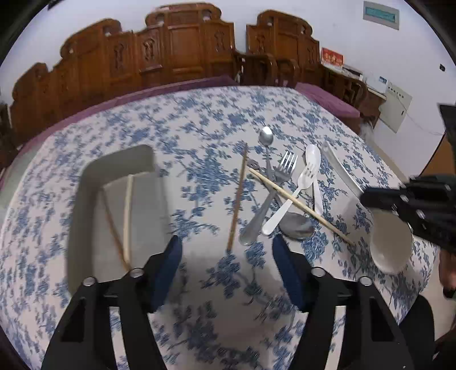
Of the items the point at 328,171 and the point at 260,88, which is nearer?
the point at 328,171

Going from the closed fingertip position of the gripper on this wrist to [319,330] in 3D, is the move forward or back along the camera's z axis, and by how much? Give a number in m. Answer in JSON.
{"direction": "back", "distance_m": 0.089}

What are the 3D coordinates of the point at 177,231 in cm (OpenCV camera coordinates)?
(-6.2, 4.6, 20.6)

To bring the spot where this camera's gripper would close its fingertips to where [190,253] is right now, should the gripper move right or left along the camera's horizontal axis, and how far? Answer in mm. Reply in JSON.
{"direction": "left", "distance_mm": 43}

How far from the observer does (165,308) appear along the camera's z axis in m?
0.145

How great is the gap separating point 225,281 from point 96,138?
1.490 ft

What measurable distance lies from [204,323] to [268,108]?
50.0cm

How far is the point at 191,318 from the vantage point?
0.466 ft

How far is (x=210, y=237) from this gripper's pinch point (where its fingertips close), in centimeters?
7.7

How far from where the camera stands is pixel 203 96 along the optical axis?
0.494 m

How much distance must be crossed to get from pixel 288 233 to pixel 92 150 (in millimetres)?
438

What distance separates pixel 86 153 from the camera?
31.0cm

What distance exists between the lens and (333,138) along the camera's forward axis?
37.4 cm

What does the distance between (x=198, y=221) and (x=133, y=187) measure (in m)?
0.121

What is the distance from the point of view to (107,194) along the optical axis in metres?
0.233

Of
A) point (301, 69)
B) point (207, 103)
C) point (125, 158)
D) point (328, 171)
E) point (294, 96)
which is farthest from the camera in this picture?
point (301, 69)

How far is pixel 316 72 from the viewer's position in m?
1.138

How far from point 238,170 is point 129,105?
19.00 inches

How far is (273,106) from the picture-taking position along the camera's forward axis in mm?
466

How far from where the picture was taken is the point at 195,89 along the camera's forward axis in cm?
54.3

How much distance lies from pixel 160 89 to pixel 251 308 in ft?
3.748

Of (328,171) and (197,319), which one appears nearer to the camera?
(197,319)

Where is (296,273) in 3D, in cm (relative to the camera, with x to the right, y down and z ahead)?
(3.5, 4.1, 7.8)

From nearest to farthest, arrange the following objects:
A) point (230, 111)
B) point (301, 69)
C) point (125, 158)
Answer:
point (125, 158), point (230, 111), point (301, 69)

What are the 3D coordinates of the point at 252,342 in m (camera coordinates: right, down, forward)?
(0.024, 0.149, 0.126)

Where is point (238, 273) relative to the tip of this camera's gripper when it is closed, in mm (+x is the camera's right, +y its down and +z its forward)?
(12, 52, 46)

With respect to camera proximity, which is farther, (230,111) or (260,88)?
(260,88)
